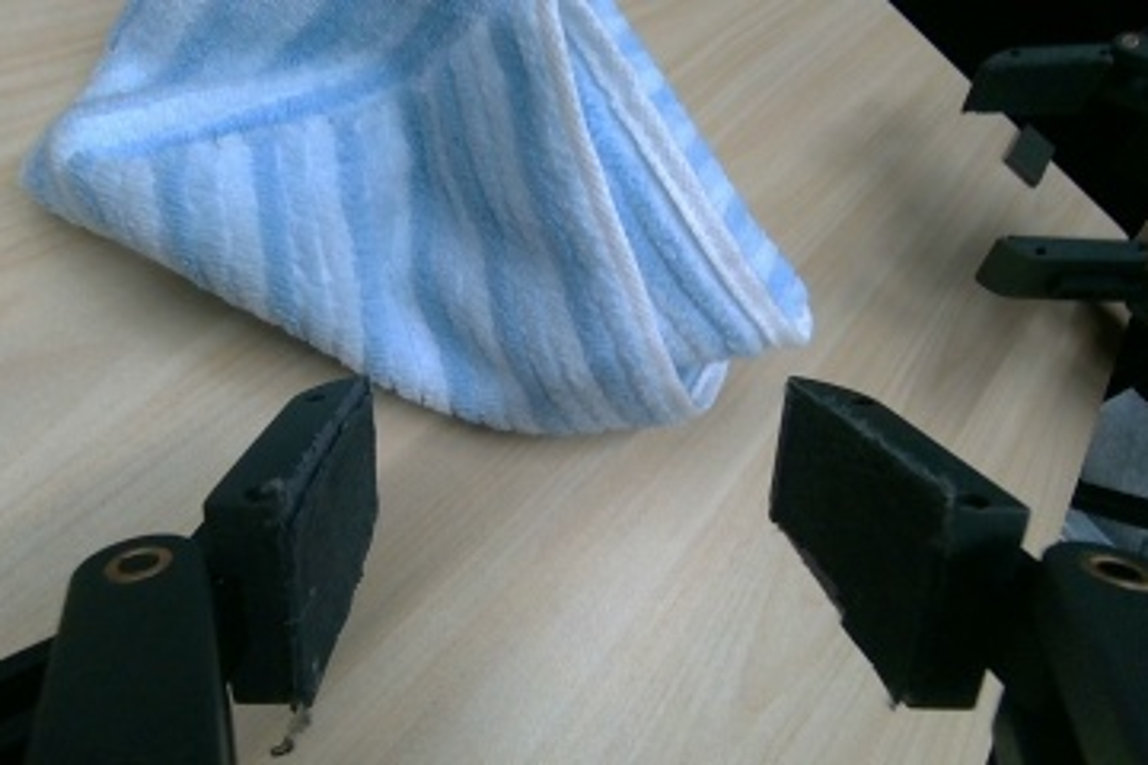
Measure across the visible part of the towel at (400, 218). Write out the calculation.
Physical size ≈ 15.4 cm
Edge pixels: (62, 218), (750, 218)
Size in pixels = 750 − 62 = 688 px
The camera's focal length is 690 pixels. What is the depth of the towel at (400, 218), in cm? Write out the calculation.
Depth = focal length × physical size ÷ size in pixels = 690 × 15.4 ÷ 688 = 15.4 cm
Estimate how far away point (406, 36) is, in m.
0.156
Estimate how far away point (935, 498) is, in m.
0.070
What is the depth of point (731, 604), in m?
0.188
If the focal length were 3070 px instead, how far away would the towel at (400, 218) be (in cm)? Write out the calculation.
Depth = focal length × physical size ÷ size in pixels = 3070 × 15.4 ÷ 688 = 68.7 cm
